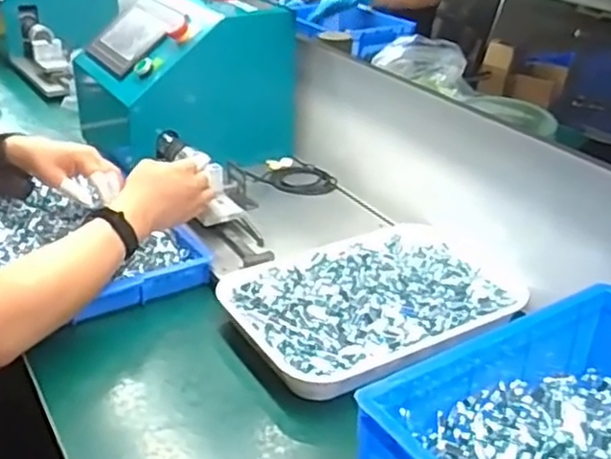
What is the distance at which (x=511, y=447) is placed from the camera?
0.60 metres

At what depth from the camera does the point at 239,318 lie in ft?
2.70

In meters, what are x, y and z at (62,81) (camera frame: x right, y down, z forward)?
(-0.539, -0.327, 1.568)

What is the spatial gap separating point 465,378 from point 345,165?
0.64 meters

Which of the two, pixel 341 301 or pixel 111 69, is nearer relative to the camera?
pixel 341 301

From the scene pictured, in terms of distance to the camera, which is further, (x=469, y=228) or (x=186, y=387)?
(x=469, y=228)

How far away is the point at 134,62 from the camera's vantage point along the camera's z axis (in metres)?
1.12

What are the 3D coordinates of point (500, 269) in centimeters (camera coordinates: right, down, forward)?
(26.3, 5.4, 94.9)

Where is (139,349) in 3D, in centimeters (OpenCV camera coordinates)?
(-19.5, 14.1, 82.5)

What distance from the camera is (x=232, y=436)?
711mm

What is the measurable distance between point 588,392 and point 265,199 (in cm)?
60.0

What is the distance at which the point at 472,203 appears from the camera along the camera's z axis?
100.7cm

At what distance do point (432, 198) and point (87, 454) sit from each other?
0.63m

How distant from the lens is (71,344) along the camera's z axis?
81.9cm

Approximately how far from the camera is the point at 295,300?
0.85 m

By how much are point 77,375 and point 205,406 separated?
0.499ft

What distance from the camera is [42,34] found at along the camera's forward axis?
5.436 feet

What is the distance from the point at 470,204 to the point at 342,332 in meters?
0.32

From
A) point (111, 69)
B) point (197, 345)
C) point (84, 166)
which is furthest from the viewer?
point (111, 69)

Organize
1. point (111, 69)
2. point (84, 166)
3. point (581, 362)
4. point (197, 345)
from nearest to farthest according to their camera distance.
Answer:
point (581, 362) < point (197, 345) < point (84, 166) < point (111, 69)

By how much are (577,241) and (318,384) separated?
0.38m

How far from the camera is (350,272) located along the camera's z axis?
89.6 cm

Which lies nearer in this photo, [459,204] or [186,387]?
[186,387]
